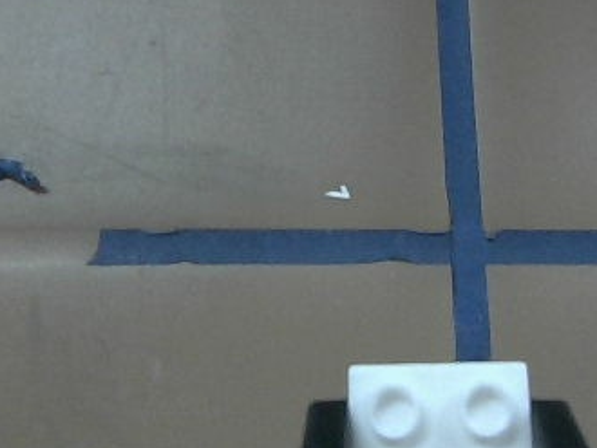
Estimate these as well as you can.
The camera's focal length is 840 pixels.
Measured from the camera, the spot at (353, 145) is 0.245 m away.
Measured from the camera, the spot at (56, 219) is 0.243 m away.
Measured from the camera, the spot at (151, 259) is 0.240 m away.
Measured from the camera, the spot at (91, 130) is 0.249 m away.
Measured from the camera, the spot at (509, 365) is 0.148 m away.
